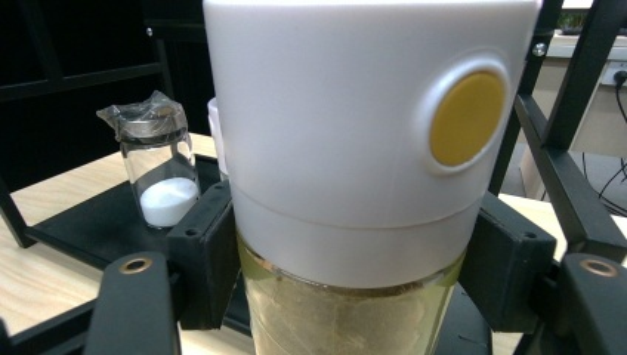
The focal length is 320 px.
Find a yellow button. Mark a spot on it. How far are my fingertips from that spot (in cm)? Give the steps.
Where the fingertips would meet: pixel (338, 196), depth ≈ 11.2 cm
Yellow button: pixel (468, 119), depth ≈ 3.9 cm
Forward = object depth - fingertip depth = 3.9 - 11.2 = -7.3 cm
Right of the fingertips ≈ 1.0 cm
Down from the fingertips ≈ -1.4 cm
Distance = √(forward² + right² + down²) = √((-7.3)² + 1.0² + (-1.4)²) = 7.5 cm
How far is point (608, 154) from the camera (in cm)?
125.0
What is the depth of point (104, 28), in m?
0.799
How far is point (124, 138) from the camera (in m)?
0.266
